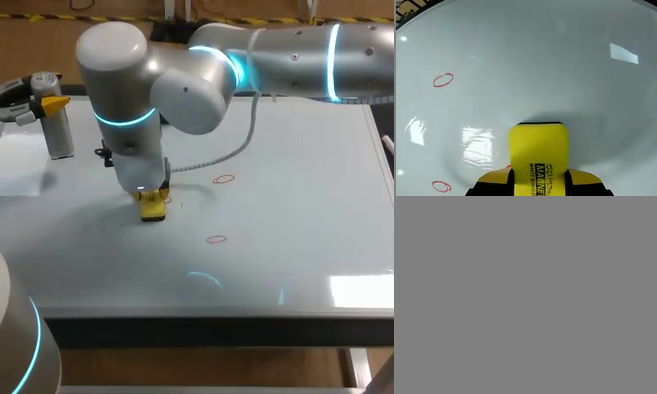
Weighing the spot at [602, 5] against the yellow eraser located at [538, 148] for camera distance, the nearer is the yellow eraser located at [538, 148].
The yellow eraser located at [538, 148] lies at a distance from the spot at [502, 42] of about 4.6 inches.
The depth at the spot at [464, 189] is 5.6 inches.
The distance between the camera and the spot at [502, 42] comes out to 5.7 inches.
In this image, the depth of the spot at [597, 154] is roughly 4.7 inches.
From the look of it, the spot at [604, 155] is 4.7 inches from the camera.
